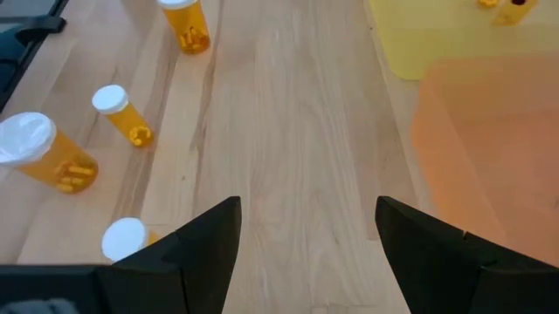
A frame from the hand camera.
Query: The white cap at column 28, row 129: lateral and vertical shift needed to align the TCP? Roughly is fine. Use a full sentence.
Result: Lining up the fingers on the white cap at column 28, row 129 means moving them 199 mm to the left and 2 mm up.
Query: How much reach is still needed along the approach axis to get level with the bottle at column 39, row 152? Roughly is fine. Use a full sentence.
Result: Measured along the approach axis, the fingertips are short of the bottle at column 39, row 152 by 96 mm.
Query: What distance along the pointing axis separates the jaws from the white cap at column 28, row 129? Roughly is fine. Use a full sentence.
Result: The along-axis distance from the fingertips to the white cap at column 28, row 129 works out to 108 mm.
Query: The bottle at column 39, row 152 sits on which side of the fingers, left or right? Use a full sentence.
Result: The bottle at column 39, row 152 is positioned to the gripper's left.
